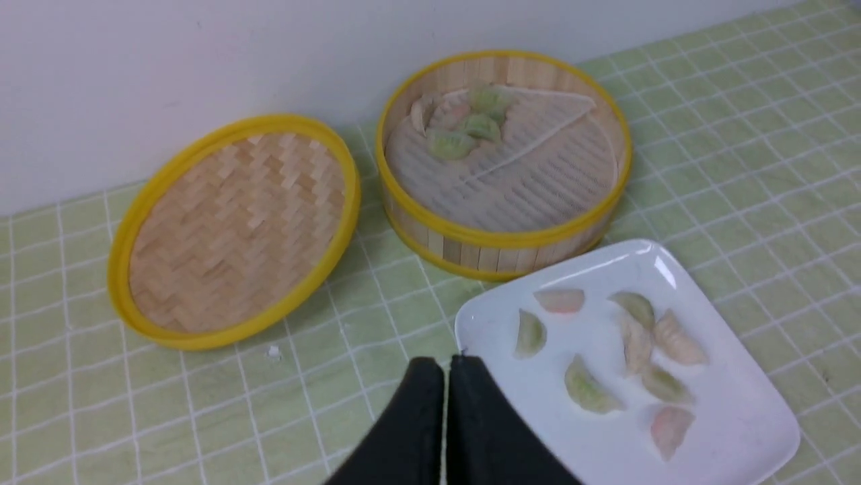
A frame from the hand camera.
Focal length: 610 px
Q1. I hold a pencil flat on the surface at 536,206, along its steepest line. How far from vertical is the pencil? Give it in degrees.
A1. Approximately 89°.

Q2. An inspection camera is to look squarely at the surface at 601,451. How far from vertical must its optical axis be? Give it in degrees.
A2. Approximately 0°.

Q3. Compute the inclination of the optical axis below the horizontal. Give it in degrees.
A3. Approximately 55°.

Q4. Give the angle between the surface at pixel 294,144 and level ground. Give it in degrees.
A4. Approximately 26°.

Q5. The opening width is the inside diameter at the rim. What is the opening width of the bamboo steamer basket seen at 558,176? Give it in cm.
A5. Approximately 25 centimeters.

